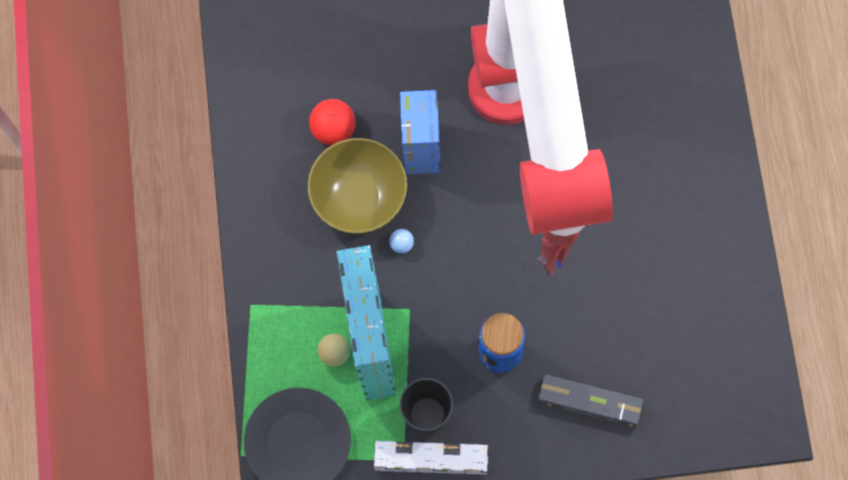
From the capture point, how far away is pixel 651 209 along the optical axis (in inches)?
118.24

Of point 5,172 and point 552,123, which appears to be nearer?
point 552,123

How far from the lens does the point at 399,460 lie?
9.341 feet

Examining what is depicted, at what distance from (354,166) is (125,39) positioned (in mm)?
1074

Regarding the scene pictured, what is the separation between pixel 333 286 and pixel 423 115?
1.150 feet

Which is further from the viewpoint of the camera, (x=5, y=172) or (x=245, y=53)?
(x=5, y=172)

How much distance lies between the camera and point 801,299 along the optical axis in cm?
366.8

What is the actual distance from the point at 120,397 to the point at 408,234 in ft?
2.440

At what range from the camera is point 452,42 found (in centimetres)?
310.2

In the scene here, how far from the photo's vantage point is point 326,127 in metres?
2.986

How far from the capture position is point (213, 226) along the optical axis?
3.746 meters

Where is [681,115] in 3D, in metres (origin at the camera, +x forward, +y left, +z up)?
(3.051, -0.469, 0.227)

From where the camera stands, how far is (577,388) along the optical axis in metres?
2.881

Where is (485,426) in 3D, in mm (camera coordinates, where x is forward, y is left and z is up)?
(2902, -107, -323)

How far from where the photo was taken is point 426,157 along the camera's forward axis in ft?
9.667

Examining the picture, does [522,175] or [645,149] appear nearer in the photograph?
[522,175]

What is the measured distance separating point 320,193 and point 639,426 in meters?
0.698

